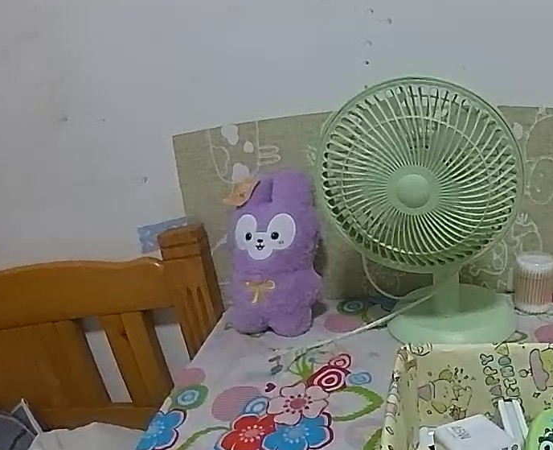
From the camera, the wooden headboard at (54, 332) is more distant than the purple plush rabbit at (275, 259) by 221 mm.
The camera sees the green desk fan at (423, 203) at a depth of 478 mm.
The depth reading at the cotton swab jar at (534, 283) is 607 mm.
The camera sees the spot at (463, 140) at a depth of 449 mm.
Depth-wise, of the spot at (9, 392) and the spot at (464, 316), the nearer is the spot at (464, 316).
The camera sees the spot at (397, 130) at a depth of 479 mm.
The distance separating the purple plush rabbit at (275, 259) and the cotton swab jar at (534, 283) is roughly 356 mm.
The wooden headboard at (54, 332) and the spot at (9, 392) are 250 mm apart.
